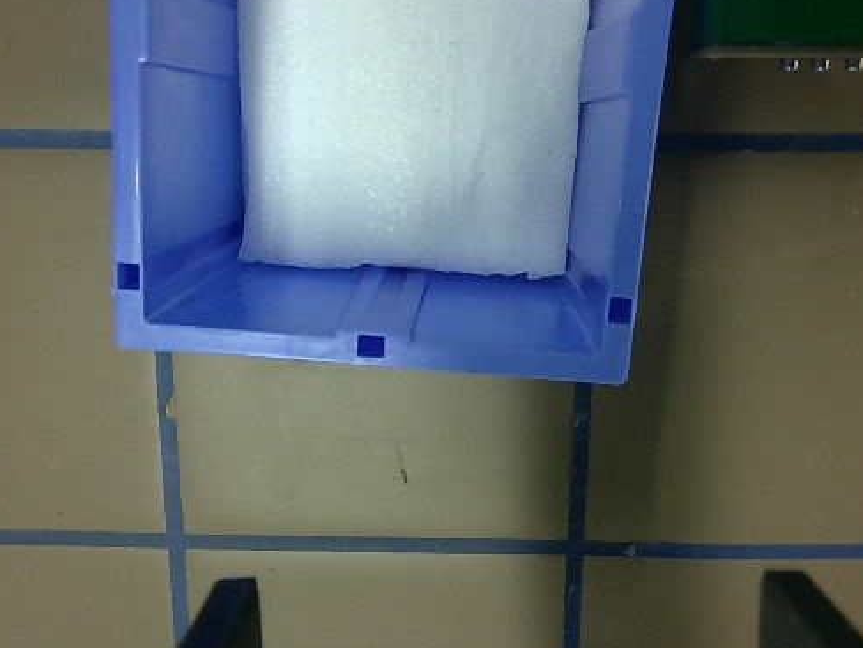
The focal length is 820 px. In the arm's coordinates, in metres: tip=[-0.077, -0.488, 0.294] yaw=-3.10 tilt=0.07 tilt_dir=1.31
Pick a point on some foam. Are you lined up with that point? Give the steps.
Foam: pixel (412, 7)
Going straight down, the gripper lands at: (482, 375)
Gap right in the image ≈ -0.028 m
Gap up in the image ≈ 0.152 m
Image right, in the arm's axes = (cos(yaw), sin(yaw)) = (cos(-3.10), sin(-3.10)) = (-0.999, -0.042)
Image up, in the arm's axes = (-sin(yaw), cos(yaw)) = (0.042, -0.999)
Move = gap right · image right + gap up · image up = -0.028 · (-0.999, -0.042) + 0.152 · (0.042, -0.999) = (0.034, -0.151) m
Target = tip + move = (-0.077, -0.488) + (0.034, -0.151) = (-0.043, -0.639) m
Length of the move = √(0.034² + (-0.151)²) = 0.155 m
Lined up (within 0.02 m)? 0.155 ≥ 0.02, so no
